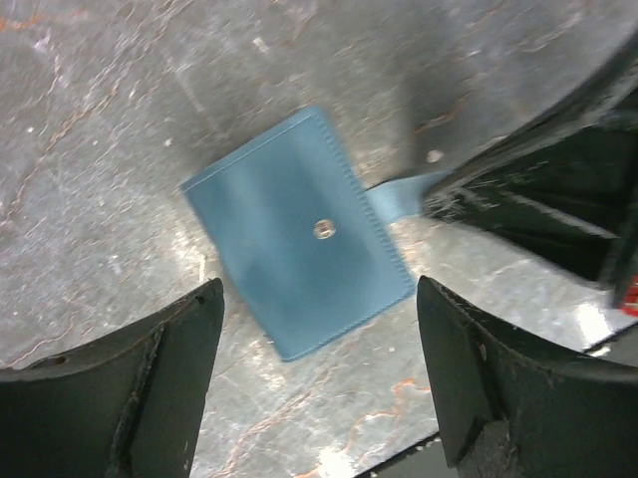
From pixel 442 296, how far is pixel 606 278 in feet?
0.22

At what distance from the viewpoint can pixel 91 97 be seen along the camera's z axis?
0.18 meters

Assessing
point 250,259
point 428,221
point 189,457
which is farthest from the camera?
point 428,221

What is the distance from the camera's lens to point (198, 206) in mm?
177

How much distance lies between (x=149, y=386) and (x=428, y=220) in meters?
0.16

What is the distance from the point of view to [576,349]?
9.32 inches

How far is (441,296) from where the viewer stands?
0.12 m

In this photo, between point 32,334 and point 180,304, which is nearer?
point 180,304

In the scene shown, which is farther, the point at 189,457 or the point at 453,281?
the point at 453,281

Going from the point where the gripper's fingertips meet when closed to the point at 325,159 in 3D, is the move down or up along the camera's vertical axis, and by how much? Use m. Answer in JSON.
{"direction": "up", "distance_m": 0.057}

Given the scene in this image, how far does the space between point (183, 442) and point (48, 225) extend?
0.468 feet

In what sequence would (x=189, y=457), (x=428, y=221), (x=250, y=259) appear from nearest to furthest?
(x=189, y=457) < (x=250, y=259) < (x=428, y=221)

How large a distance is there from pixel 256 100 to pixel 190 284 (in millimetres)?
100

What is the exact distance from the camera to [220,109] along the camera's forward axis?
0.19 m

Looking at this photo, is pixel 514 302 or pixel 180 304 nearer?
pixel 180 304

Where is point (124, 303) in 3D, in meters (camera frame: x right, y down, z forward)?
(-0.104, 0.033, 0.202)

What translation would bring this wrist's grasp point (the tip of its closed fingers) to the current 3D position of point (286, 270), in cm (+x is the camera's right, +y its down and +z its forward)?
(-1.6, -0.5, 3.7)

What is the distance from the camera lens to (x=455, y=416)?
0.356 feet

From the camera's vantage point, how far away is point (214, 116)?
0.19 metres

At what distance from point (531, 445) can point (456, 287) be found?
0.16 metres

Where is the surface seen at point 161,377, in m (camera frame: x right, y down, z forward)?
(-0.039, 0.033, 0.094)

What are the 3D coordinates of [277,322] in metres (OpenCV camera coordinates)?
(-0.023, 0.040, 0.192)

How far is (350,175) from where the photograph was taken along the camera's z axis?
0.18m

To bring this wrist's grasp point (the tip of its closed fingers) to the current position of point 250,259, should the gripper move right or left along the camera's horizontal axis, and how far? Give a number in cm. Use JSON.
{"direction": "left", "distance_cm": 3.3}

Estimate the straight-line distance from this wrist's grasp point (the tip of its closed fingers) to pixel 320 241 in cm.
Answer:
4.1

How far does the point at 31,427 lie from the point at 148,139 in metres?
0.16

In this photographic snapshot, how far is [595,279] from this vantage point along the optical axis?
0.467 ft
